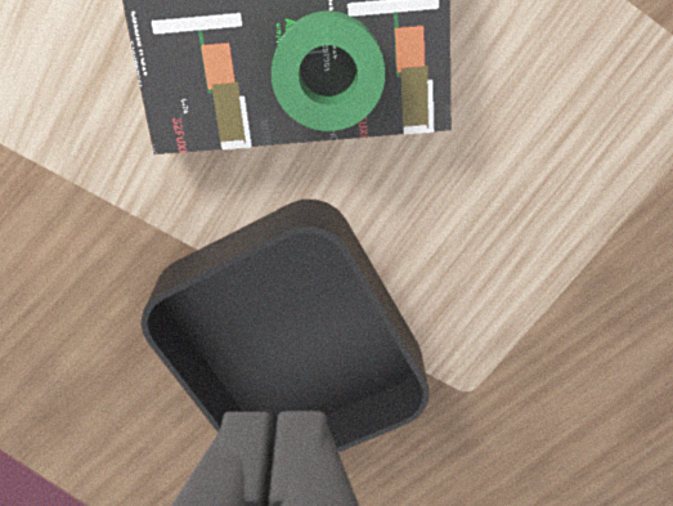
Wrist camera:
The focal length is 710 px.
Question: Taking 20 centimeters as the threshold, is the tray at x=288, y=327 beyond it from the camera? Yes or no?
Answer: yes

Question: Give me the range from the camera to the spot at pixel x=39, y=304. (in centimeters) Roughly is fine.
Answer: around 49 centimeters

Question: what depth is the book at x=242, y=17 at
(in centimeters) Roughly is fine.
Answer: around 39 centimeters

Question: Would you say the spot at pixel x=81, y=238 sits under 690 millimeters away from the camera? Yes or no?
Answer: yes

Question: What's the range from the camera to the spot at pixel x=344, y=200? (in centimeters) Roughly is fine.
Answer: around 46 centimeters

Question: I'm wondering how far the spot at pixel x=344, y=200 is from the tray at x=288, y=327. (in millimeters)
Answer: around 102 millimeters

